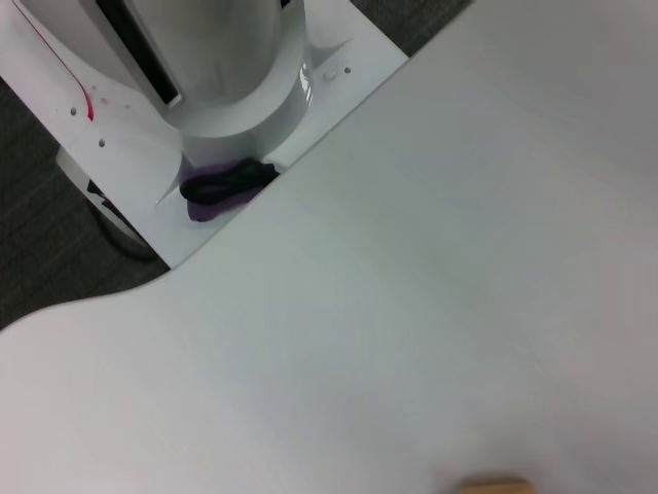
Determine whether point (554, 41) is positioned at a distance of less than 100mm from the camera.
No
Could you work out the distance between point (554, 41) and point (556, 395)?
135mm
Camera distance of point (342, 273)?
229mm
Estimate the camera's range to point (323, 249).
231mm
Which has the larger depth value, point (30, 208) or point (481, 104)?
Point (30, 208)
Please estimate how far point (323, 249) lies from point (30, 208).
961mm
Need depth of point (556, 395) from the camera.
217mm
